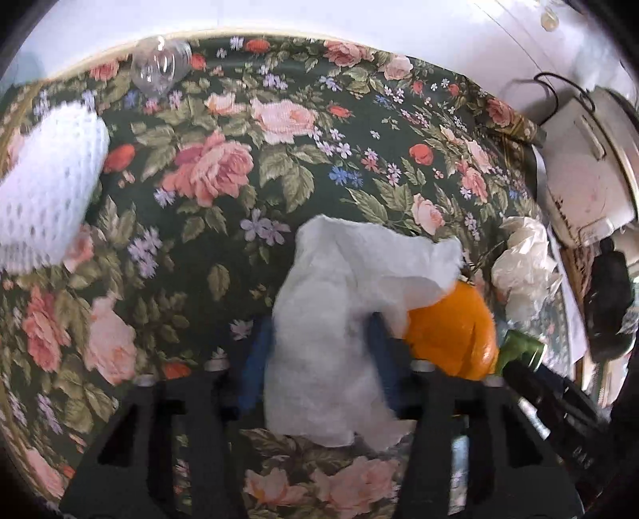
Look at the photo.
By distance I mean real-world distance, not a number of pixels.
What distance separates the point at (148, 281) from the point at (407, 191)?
about 18.3 cm
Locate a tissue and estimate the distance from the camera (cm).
(332, 339), 10.3 cm
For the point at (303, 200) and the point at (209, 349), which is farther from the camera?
the point at (303, 200)
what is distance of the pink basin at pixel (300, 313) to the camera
not in view
